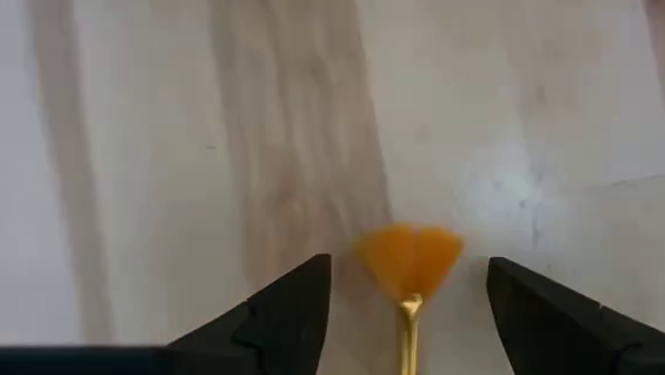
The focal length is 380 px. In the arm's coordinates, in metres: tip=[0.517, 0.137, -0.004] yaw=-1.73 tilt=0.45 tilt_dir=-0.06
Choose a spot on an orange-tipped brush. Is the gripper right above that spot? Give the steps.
Orange-tipped brush: pixel (409, 262)
Going straight down, the gripper lands at: (413, 270)
Gap right in the picture ≈ -0.001 m
Gap up in the picture ≈ 0.002 m
Picture right, in the arm's axes = (cos(yaw), sin(yaw)) = (cos(-1.73), sin(-1.73)) = (-0.159, -0.987)
Picture up, in the arm's axes = (-sin(yaw), cos(yaw)) = (0.987, -0.159)
Move = gap right × picture right + gap up × picture up = -0.001 × (-0.159, -0.987) + 0.002 × (0.987, -0.159) = (0.002, 0.001) m
Target = tip + move = (0.517, 0.137) + (0.002, 0.001) = (0.519, 0.138) m
Distance to move = √(0.002² + 0.001²) = 0.002 m
Lined up (within 0.02 m)? 0.002 < 0.02, so yes
